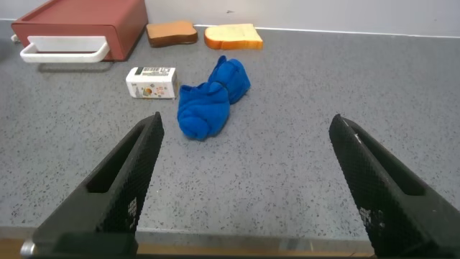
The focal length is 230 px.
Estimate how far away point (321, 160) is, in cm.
32.2
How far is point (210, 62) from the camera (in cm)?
49.8
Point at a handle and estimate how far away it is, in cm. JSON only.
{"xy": [93, 44], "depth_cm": 45.6}
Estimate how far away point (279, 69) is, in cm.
48.8
